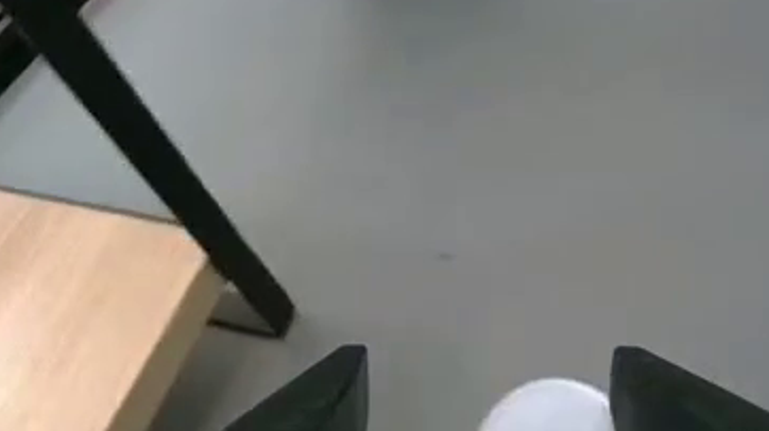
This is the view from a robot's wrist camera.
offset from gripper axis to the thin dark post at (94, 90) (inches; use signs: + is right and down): (-2.9, -1.6)
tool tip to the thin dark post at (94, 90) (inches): 3.6
